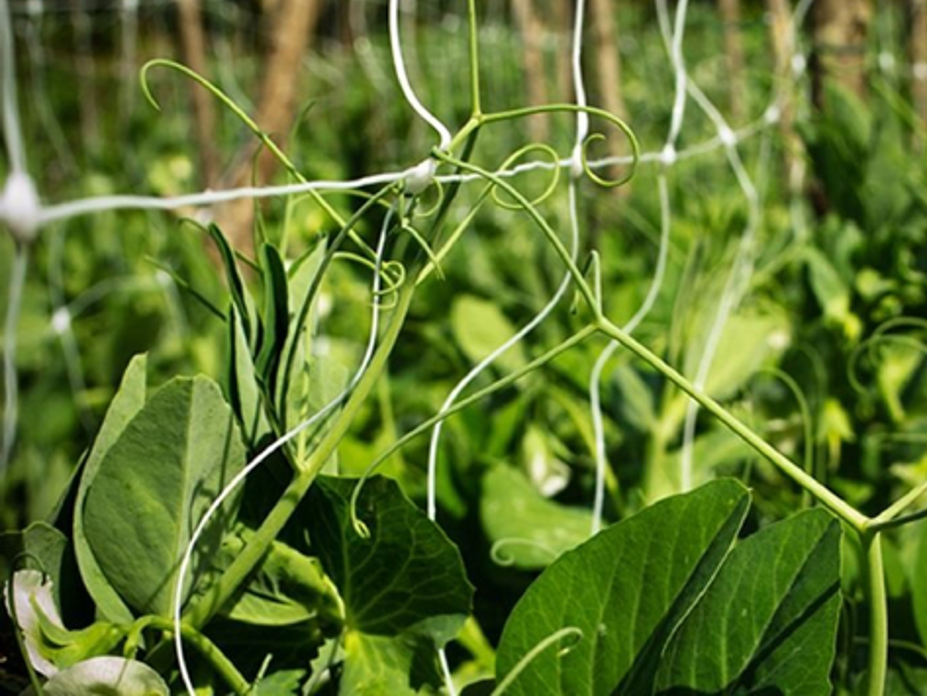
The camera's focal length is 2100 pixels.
Looking through the camera, the broad green leaf at pixel (x=98, y=449) is about 488 millimeters away.
Looking through the camera, the plant stem at pixel (x=302, y=477) is about 482 millimeters away.
Looking through the camera, the curled tendril at pixel (x=245, y=122) is about 506 millimeters away.
